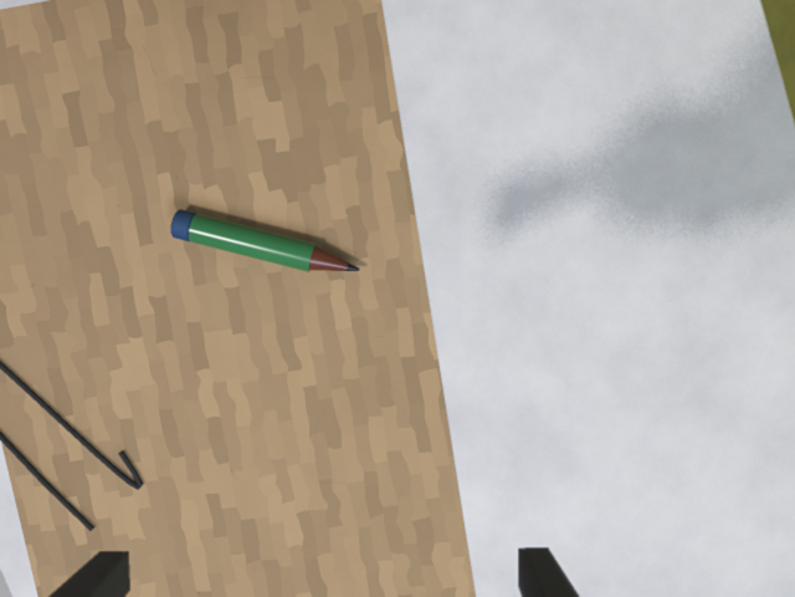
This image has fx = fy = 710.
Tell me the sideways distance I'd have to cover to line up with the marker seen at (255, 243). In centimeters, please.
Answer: 7 cm to the left
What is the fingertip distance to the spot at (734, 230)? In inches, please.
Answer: around 14 in
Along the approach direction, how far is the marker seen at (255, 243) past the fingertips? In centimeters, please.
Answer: around 25 cm
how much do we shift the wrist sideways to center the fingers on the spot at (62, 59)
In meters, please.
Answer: 0.18 m to the left
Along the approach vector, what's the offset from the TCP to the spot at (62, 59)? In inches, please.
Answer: around 11 in
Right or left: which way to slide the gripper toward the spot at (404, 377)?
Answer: right
